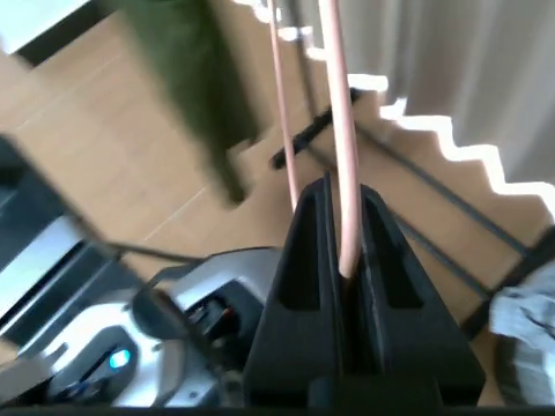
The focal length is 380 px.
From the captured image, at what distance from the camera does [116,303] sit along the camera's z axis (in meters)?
0.420

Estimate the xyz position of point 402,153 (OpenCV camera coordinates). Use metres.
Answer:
(0.373, -0.163, 1.081)

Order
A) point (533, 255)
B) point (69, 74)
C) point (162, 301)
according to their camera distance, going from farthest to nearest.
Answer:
point (69, 74) → point (533, 255) → point (162, 301)

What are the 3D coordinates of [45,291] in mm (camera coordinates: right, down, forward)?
(-261, 95, 448)

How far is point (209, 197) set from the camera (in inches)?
47.06

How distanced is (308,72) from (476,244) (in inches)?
30.03

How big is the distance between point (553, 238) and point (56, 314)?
104.0 cm

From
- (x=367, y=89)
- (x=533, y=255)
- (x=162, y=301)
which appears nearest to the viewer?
(x=162, y=301)

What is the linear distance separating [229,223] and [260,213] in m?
0.099

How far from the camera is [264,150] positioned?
3.959 feet

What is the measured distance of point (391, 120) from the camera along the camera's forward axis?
1.129 meters

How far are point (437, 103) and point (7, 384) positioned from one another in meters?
1.057

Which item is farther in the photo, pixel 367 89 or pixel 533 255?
pixel 367 89

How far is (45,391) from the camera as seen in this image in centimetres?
39.8

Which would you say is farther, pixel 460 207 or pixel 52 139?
pixel 52 139

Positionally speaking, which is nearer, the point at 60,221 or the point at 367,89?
the point at 60,221

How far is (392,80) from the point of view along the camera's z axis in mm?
1075

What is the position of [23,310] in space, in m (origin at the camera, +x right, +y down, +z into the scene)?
(-0.283, 0.115, 0.444)

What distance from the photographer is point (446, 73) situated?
90.6 cm

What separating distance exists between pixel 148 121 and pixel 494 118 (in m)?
1.103

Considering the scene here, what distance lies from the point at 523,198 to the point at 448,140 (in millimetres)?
258

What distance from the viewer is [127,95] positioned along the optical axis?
1437 millimetres

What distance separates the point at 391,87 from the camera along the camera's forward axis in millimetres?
1101
